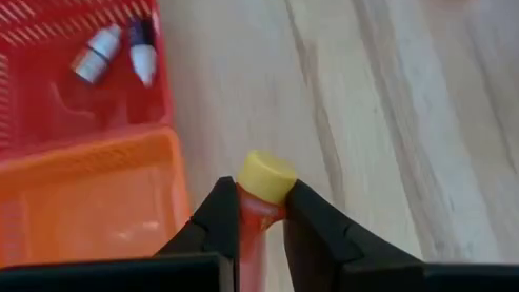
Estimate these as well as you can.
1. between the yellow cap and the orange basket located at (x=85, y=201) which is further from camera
the orange basket
